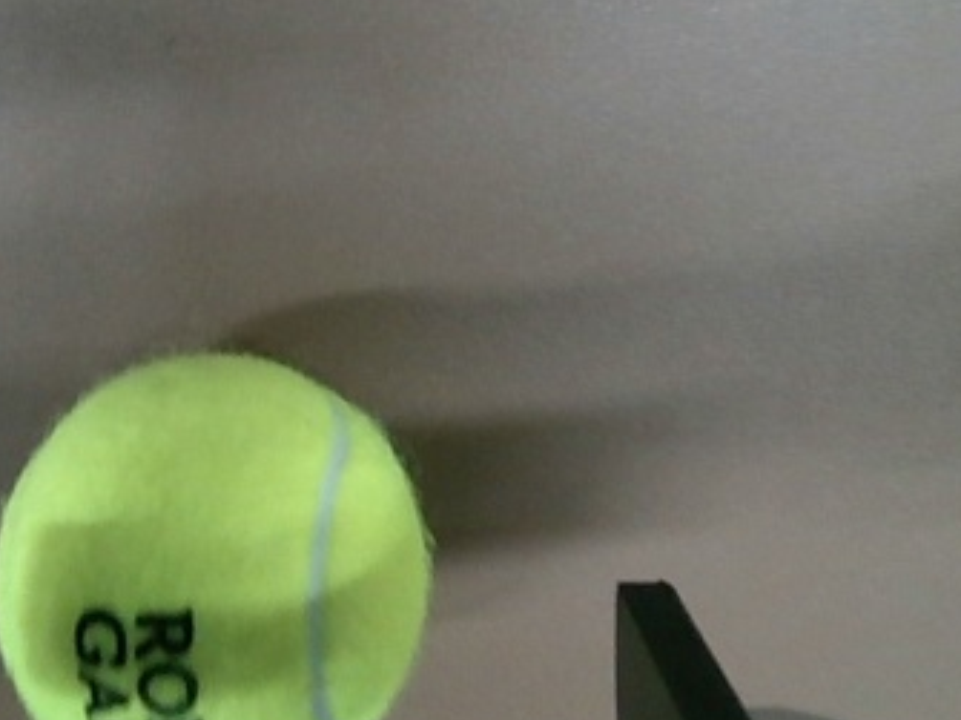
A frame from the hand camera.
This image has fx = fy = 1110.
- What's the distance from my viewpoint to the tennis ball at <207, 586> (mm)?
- 146 millimeters
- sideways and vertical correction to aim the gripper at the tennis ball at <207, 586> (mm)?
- 10 millimeters left, then 12 millimeters up
